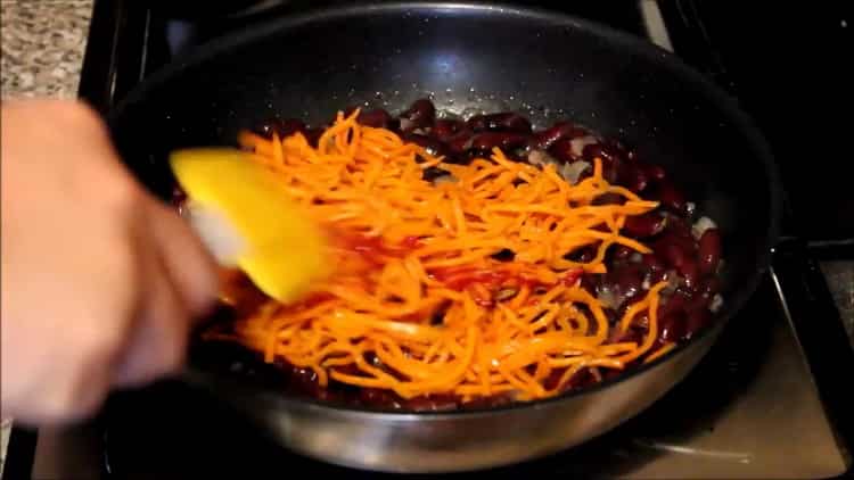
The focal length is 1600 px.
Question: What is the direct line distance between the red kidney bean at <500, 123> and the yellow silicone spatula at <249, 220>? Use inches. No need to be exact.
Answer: 8 inches.

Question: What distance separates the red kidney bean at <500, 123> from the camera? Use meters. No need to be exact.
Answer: 0.69 meters.

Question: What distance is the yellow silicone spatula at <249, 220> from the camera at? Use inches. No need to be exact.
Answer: 20 inches.

